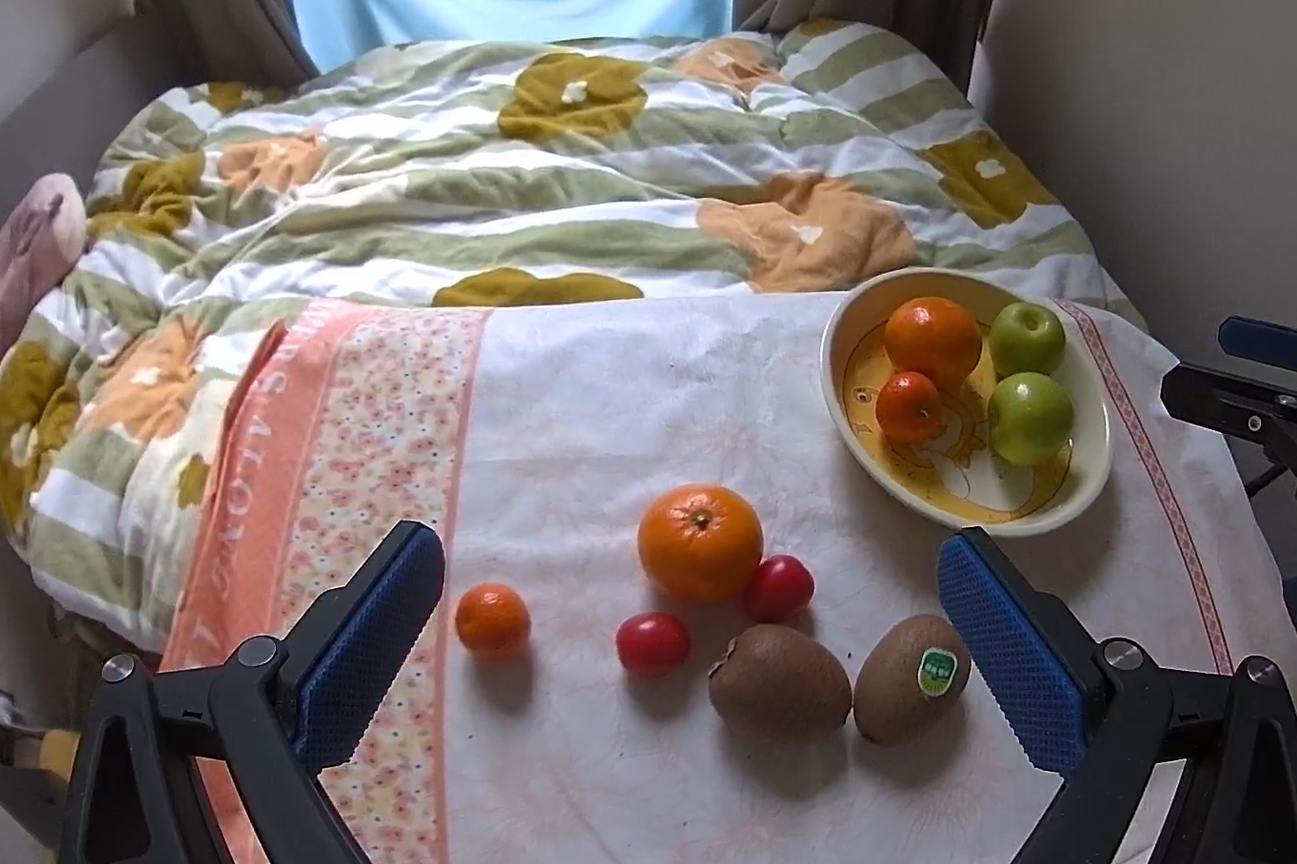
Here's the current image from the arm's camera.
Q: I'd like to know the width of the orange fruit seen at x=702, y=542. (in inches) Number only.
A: 2.2
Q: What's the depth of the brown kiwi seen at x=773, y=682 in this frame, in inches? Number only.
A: 8.3
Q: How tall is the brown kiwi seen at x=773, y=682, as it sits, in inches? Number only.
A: 1.6
